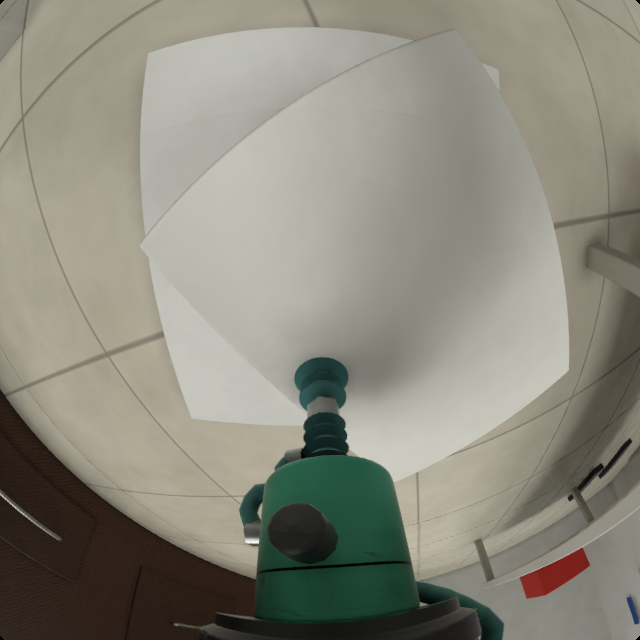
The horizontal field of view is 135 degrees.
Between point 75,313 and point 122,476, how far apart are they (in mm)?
512

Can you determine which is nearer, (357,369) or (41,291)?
(357,369)

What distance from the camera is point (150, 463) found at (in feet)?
1.506

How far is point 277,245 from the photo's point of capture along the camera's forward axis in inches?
3.70

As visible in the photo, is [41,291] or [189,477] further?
[189,477]

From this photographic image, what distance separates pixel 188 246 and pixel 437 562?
2.200 meters

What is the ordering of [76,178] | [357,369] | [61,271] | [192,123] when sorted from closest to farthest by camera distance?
[357,369], [192,123], [76,178], [61,271]

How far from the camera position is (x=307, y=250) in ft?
0.313

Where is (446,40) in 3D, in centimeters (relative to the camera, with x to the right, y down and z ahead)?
(4.9, -10.8, 5.6)

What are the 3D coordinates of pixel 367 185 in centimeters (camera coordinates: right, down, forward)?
(1.7, -4.7, 8.5)

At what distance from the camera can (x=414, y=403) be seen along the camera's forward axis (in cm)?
13.4

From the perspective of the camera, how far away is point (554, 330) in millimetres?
119

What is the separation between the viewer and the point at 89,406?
0.380m

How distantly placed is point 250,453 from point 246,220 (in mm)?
442

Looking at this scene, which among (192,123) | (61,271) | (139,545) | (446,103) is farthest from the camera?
(139,545)

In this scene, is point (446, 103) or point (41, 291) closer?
point (446, 103)

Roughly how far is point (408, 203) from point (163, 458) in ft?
1.974

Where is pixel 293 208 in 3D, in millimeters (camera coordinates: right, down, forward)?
(-9, -39, 88)

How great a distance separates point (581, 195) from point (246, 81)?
446 mm

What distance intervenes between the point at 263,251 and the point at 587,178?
46.6cm

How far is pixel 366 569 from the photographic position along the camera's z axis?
37 mm

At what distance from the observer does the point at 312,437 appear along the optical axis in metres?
0.088

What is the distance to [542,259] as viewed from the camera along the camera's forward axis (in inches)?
3.90
